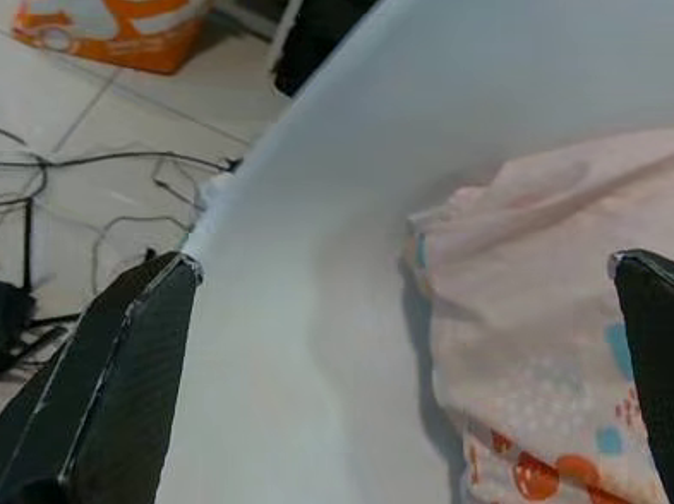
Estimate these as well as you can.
the surface at 50,282 range from camera: 100 cm
distance between the surface at 62,237 and the surface at 50,282: 8 cm
depth reading for the surface at 180,162: 121 cm
